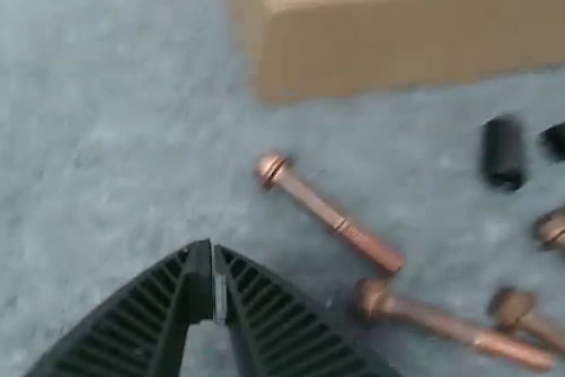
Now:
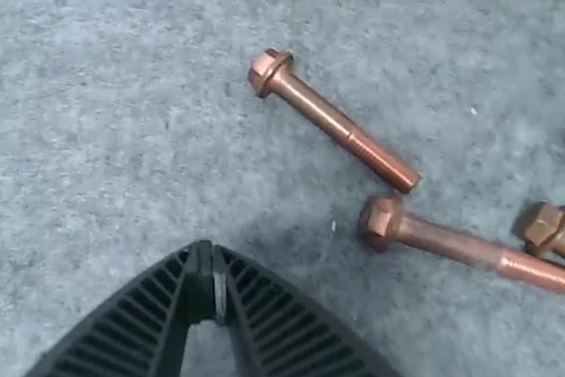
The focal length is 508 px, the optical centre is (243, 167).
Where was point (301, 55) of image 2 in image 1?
[300, 155]
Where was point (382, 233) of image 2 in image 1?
[372, 310]
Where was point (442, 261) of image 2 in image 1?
[426, 338]
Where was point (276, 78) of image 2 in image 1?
[280, 173]
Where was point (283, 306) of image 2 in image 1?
on the gripper
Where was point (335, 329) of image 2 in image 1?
on the gripper
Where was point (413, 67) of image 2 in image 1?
[397, 166]
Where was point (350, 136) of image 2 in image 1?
[343, 224]
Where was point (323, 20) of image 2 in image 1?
[319, 125]
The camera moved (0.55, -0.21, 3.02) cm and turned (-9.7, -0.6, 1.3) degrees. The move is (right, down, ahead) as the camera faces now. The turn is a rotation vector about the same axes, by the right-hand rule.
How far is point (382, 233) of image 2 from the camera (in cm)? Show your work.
In image 1: (372, 310)
Lens distortion: small
Without the rotation = (372, 310) rotated by (9.7, 0.6, -1.3) degrees = (376, 218)
Shift in y = 218 - 233 = -15 px
Pixels from centre = 218 - 167 = 51 px
Depth = (focal length * move down - pixels from centre * move ahead) / shift = (508 * (-0.21) - 51 * 3.02) / (-15) = (-106.68 - 154.02) / (-15) = -260.7 / (-15) = 17.4 cm
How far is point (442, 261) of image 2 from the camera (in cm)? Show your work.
In image 1: (426, 338)
Lens distortion: small
Without the rotation = (426, 338) rotated by (9.7, 0.6, -1.3) degrees = (427, 243)
Shift in y = 243 - 261 = -18 px
Pixels from centre = 243 - 167 = 76 px
Depth = (focal length * move down - pixels from centre * move ahead) / shift = (508 * (-0.21) - 76 * 3.02) / (-18) = (-106.68 - 229.52) / (-18) = -336.2 / (-18) = 18.7 cm
